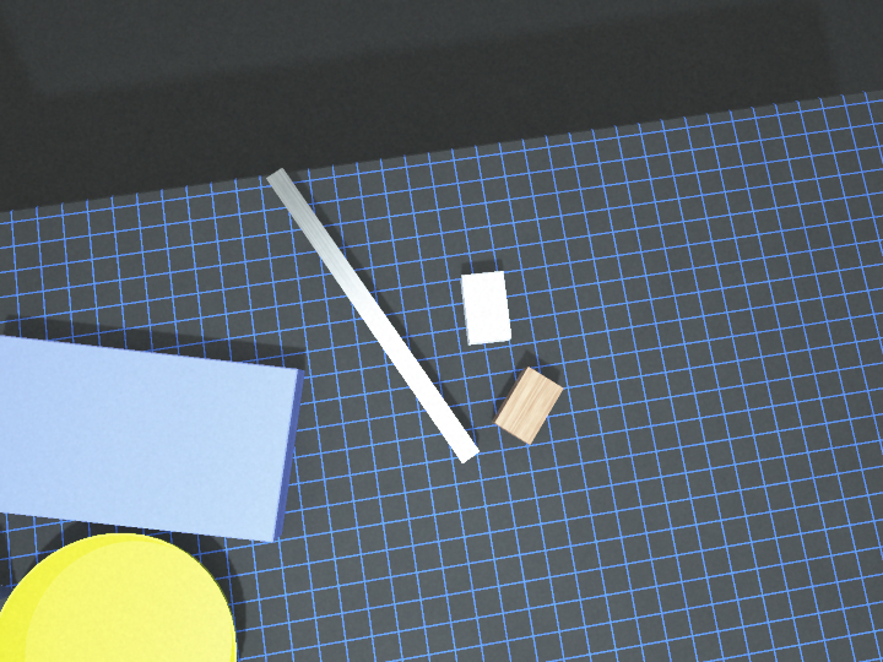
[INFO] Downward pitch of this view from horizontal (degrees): 83
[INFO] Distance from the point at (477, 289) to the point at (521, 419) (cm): 8.7
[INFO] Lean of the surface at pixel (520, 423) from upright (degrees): 90
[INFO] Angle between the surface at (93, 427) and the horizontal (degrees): 0
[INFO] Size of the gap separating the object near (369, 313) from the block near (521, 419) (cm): 1.8
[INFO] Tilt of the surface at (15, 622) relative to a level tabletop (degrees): 67
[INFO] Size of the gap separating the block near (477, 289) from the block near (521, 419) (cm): 2.1
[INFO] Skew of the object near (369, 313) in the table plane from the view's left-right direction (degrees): 55
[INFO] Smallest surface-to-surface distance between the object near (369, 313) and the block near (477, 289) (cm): 3.4
